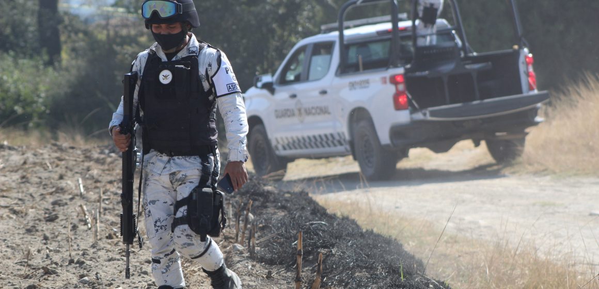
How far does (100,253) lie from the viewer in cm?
1093

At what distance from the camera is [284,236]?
11125 mm

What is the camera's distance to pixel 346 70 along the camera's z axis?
2012 centimetres

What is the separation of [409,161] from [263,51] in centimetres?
1416

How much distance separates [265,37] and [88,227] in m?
26.6

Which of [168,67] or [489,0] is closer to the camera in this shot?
[168,67]

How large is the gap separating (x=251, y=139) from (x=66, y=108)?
75.7 feet

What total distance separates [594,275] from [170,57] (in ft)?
9.08

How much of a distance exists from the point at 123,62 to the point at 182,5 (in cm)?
3779

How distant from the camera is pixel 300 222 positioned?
11500mm

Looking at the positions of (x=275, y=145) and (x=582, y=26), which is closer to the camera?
(x=275, y=145)

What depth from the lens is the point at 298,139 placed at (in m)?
21.6

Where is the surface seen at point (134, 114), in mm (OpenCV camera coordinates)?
(-870, -156, 8250)

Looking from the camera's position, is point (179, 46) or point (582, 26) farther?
point (582, 26)

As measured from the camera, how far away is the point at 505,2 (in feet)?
115

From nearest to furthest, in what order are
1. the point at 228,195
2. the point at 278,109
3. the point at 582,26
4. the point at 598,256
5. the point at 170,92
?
the point at 170,92, the point at 598,256, the point at 228,195, the point at 278,109, the point at 582,26

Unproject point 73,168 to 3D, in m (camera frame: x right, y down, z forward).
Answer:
(-2.66, 0.28, 18.45)

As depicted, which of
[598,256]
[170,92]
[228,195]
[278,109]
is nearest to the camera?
[170,92]

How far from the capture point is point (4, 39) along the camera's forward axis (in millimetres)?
56656

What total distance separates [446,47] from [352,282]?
36.5 ft

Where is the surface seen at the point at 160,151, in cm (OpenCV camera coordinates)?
(-72, 4, 811)

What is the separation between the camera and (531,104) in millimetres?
18844

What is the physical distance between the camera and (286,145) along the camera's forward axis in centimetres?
2217
